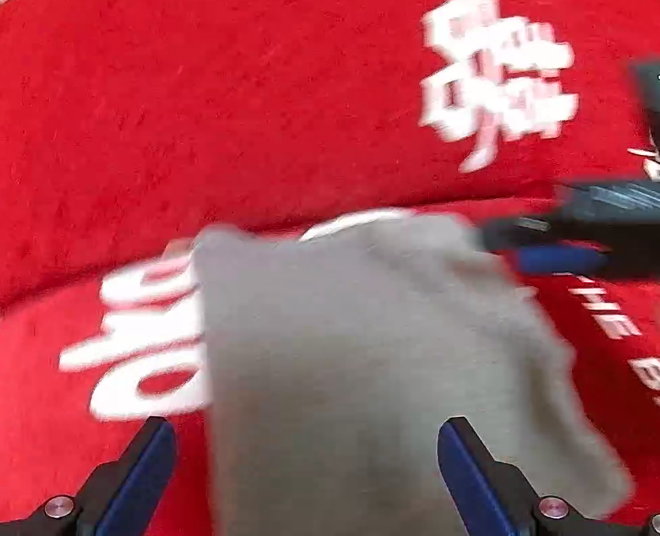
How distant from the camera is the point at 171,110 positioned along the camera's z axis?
0.975 ft

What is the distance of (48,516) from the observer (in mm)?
56

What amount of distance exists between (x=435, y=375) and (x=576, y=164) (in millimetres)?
372

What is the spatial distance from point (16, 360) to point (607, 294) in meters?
0.53

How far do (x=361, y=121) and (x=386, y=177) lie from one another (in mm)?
65

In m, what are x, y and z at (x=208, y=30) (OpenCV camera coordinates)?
(-0.091, -0.187, 0.279)

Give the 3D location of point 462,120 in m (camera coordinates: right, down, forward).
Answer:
(0.124, -0.140, 0.362)

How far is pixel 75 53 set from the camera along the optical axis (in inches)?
10.11

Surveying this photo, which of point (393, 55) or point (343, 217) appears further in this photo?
point (343, 217)

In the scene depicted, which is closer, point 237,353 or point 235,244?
point 237,353

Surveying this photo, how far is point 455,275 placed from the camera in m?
0.26

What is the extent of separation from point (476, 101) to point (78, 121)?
347mm

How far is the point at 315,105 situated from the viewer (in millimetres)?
326

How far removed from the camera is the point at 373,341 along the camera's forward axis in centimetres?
21.6

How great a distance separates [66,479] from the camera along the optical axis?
20.1cm

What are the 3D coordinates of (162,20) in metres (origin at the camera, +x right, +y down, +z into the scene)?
(-0.125, -0.197, 0.266)

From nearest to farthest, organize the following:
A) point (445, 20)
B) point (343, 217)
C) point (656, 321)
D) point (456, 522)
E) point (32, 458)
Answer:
point (456, 522) → point (32, 458) → point (656, 321) → point (445, 20) → point (343, 217)

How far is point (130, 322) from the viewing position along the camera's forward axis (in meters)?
0.31

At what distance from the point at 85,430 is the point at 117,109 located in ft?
0.79

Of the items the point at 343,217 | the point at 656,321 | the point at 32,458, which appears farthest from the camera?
the point at 343,217

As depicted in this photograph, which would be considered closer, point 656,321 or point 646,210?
point 646,210

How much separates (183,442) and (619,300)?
35.7 centimetres

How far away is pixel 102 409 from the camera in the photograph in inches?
9.69
